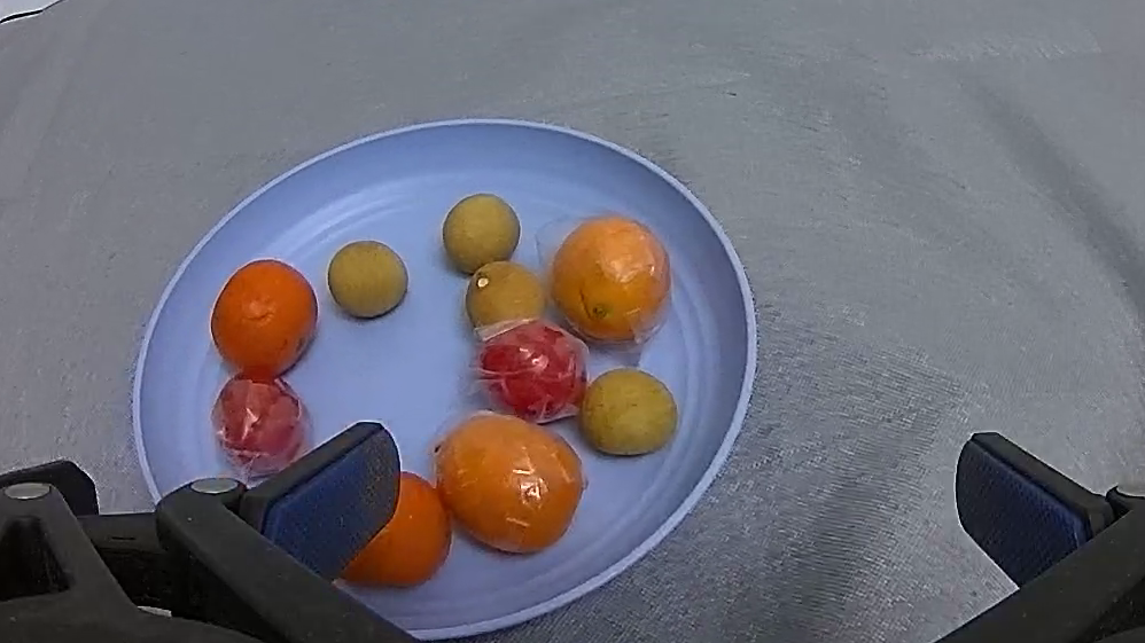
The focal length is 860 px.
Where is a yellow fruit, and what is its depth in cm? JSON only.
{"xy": [626, 414], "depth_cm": 23.8}
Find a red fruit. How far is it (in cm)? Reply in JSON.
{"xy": [530, 367], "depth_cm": 23.9}
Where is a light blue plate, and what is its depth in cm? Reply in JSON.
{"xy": [403, 367], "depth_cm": 26.7}
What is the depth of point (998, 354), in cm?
26.7
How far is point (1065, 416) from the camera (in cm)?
24.8
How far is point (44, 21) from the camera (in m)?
0.441
